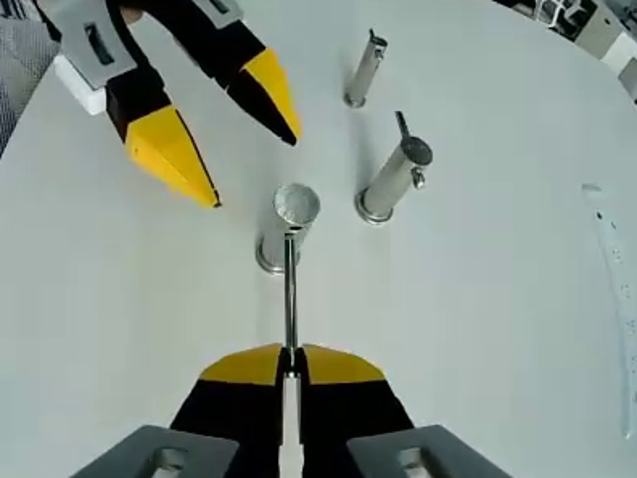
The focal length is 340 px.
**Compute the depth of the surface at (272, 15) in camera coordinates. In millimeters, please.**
292 mm.

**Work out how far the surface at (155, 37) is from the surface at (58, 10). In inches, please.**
7.4 in.

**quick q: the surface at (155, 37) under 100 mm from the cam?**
No.

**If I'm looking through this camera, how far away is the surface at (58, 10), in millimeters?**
87 mm.

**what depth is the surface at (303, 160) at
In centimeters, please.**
22.7 cm.

